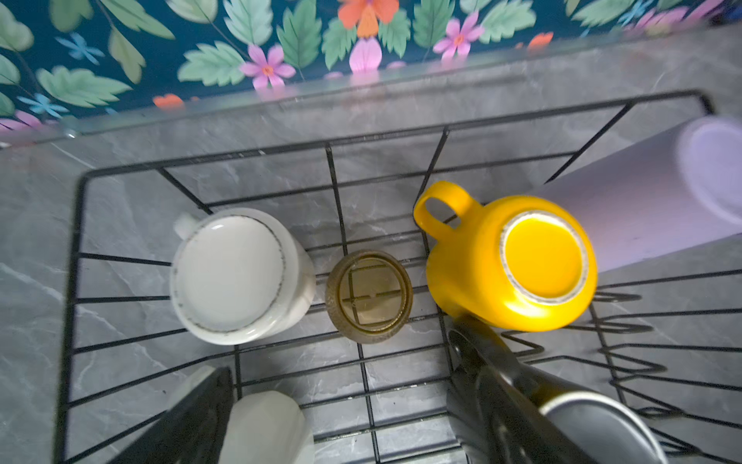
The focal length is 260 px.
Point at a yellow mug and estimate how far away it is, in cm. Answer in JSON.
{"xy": [510, 261], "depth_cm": 14.9}
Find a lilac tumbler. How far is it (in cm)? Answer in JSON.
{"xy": [642, 201], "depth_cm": 14.7}
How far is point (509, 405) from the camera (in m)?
0.079
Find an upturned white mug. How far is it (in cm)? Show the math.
Pixel: (237, 277)
Endpoints: (231, 208), (250, 341)
Span in the image = √((250 − 231)² + (341 − 208)²) = 134 px
Physical span ≈ 8.0 cm
Distance from the camera = focal length × physical span / span in the image = 260 × 8.0 / 134 = 15.5 cm
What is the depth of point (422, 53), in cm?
34.2
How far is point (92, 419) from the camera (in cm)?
23.5
